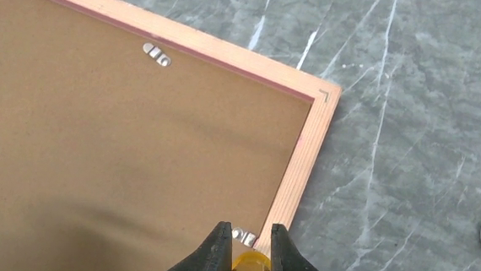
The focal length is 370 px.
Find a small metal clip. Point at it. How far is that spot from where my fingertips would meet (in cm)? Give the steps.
Where the fingertips would meet: pixel (252, 231), depth ≈ 14.9 cm
Small metal clip: pixel (151, 50), depth ≈ 26.1 cm
Ahead = object depth − fingertip depth = 26.1 − 14.9 = 11.2 cm
Right of the fingertips ≈ -7.7 cm
Down from the fingertips ≈ -11.6 cm
Straight-line distance = √(ahead² + right² + down²) = √(11.2² + (-7.7)² + (-11.6)²) = 17.9 cm
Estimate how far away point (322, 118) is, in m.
0.248
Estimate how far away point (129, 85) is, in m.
0.256
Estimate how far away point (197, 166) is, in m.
0.249
